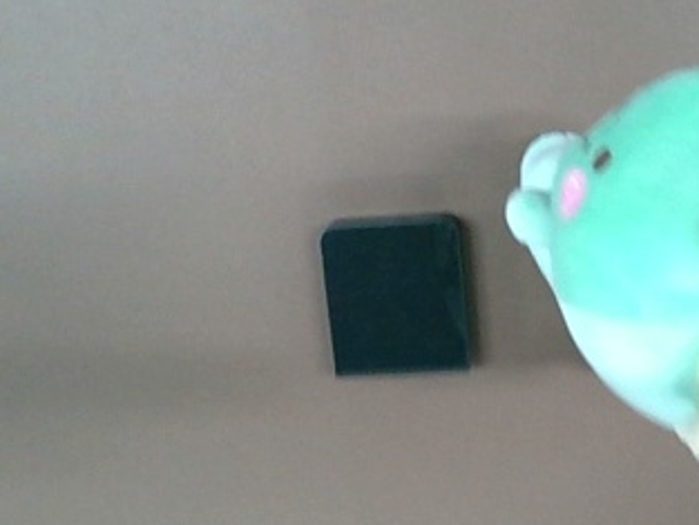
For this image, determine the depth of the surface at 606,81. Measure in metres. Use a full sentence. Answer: The distance from the camera to the surface at 606,81 is 0.416 m.
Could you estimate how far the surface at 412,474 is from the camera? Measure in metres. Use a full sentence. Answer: The surface at 412,474 sits 0.487 m from the camera.
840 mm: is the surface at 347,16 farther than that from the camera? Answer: no
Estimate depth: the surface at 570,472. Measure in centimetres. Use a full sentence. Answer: Along the camera's viewing axis, the surface at 570,472 is 46.8 cm out.
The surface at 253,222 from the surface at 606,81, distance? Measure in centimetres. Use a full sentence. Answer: distance from the surface at 253,222 to the surface at 606,81 is roughly 19.6 cm
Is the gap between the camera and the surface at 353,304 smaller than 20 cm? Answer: no
